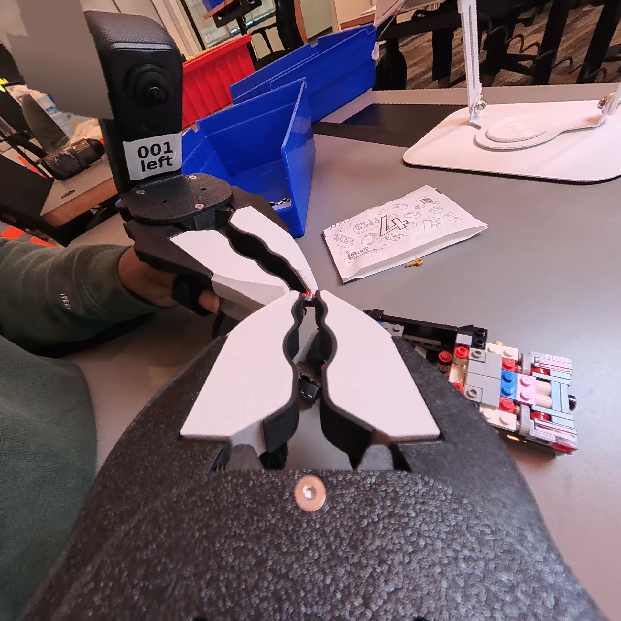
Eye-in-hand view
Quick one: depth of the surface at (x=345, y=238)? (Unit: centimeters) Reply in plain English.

Somewhere near 29.3 cm.

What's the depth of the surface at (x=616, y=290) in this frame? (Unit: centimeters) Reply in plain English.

It's about 17.6 cm away.

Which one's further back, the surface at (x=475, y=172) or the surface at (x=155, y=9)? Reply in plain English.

The surface at (x=155, y=9) is further away.

